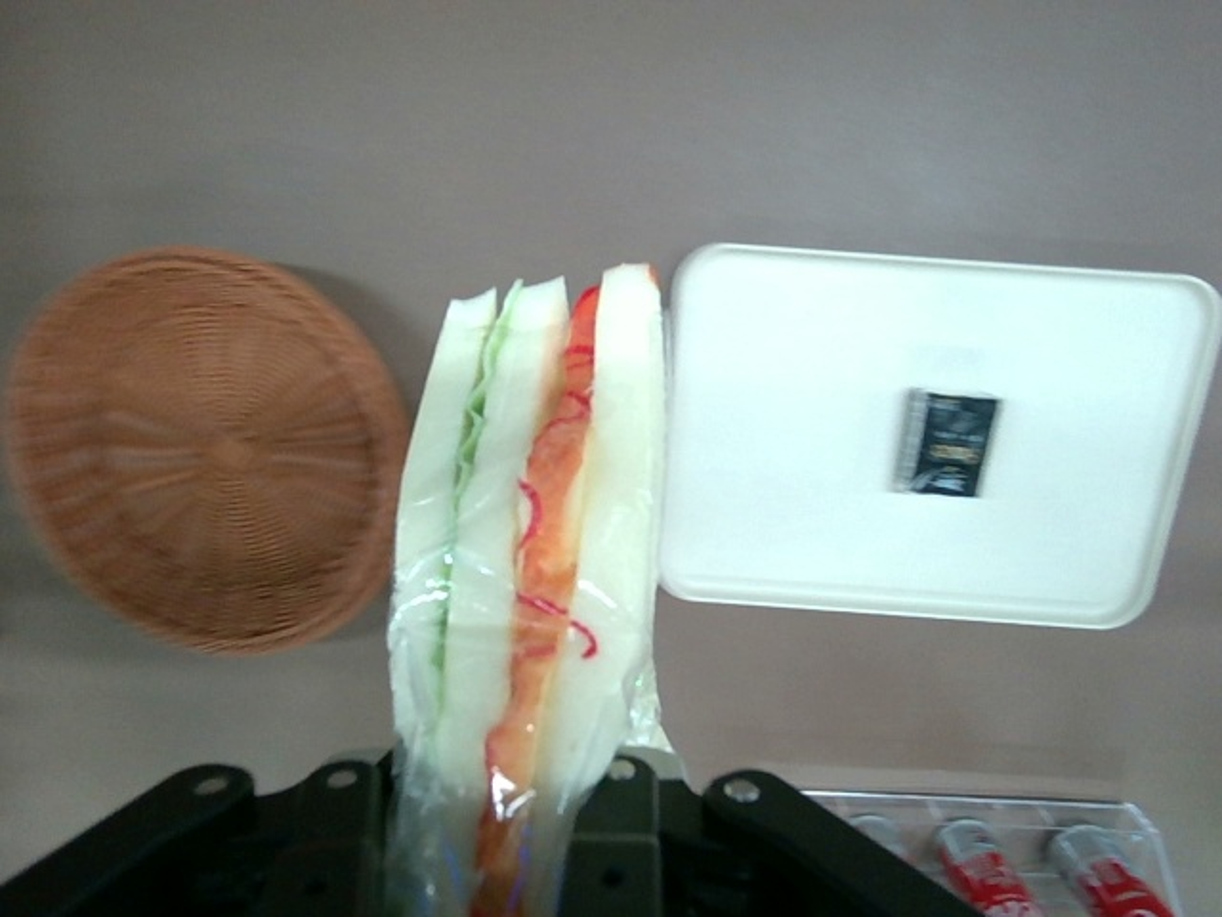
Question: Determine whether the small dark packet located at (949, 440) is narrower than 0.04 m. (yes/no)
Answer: No.

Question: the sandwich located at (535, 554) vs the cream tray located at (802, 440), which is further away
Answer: cream tray

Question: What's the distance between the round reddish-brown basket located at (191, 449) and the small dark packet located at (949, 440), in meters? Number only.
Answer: 0.564

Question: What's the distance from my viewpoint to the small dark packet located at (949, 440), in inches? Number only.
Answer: 21.1

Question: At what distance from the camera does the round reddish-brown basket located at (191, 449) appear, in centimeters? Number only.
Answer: 55.8

